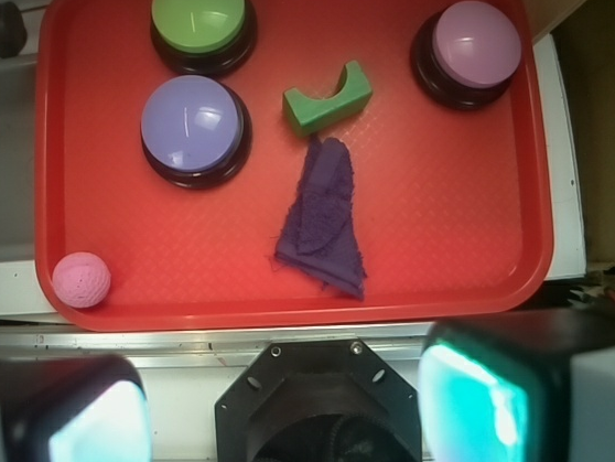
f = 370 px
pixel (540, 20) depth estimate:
31cm
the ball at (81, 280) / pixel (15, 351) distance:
10cm
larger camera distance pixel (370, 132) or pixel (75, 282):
pixel (370, 132)
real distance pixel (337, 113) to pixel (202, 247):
15cm
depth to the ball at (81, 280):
24cm
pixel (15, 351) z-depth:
27cm
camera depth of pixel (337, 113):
29cm
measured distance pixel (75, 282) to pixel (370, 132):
26cm
